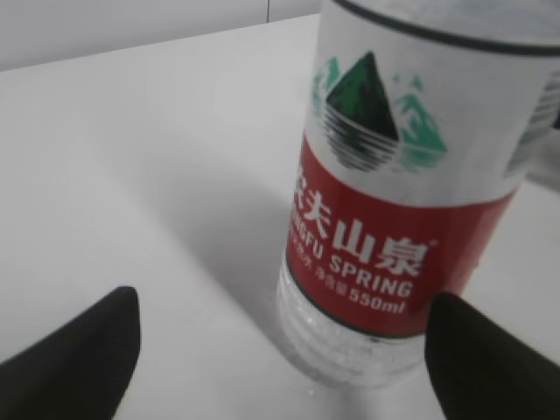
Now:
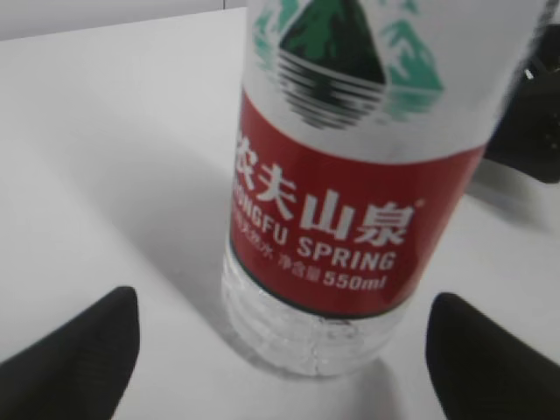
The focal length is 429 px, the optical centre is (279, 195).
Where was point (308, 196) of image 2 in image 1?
[339, 221]
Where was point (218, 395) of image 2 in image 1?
[268, 388]
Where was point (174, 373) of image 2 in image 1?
[232, 368]
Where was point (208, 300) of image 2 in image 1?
[259, 307]
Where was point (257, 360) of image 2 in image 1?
[302, 360]
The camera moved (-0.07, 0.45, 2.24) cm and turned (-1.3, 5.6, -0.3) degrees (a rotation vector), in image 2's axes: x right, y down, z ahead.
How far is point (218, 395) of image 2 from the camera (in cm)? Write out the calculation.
Same point in image 1: (268, 388)
Lens distortion: small
Without the rotation = (268, 388) rotated by (1.3, -5.6, 0.3) degrees = (225, 378)
Shift in y = 378 - 395 = -17 px
Pixels from centre = 378 - 195 = 183 px
Depth = (focal length · move down - pixels from centre · move ahead) / shift = (429 · 0.45 - 183 · 2.24) / (-17) = (193.05 - 409.92) / (-17) = -216.87 / (-17) = 12.8 cm
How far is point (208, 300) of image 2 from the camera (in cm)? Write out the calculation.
Same point in image 1: (259, 307)
Lens distortion: small
Without the rotation = (259, 307) rotated by (1.3, -5.6, 0.3) degrees = (216, 297)
Shift in x = 216 - 208 = 8 px, too small to triangulate
Depth ≈ 15.3 cm
